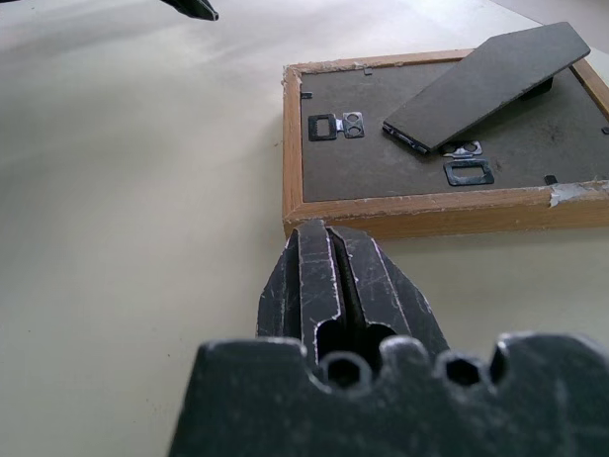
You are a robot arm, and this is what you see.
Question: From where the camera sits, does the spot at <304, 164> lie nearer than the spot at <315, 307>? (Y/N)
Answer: N.

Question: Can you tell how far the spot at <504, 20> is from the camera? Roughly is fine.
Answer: It's roughly 0.28 meters from the lens.

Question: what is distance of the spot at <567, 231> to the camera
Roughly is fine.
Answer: Roughly 0.17 meters.

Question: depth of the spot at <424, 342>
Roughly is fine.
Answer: That's 0.06 meters.

